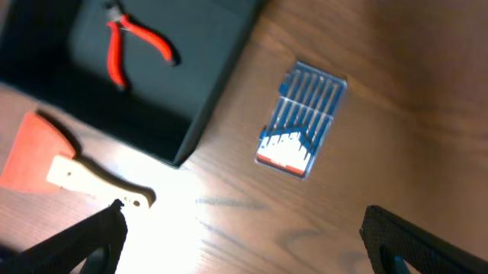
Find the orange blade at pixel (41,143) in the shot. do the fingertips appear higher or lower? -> Lower.
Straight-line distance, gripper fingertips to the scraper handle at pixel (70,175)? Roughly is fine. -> 31 cm.
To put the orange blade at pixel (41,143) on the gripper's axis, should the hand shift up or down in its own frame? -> Down.
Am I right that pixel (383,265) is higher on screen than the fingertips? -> No.
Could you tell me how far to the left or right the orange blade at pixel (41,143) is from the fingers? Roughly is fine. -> 25 cm to the left.
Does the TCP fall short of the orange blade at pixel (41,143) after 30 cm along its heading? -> No.
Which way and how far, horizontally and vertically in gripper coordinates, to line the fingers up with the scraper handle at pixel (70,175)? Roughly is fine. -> 22 cm to the left / 10 cm down.
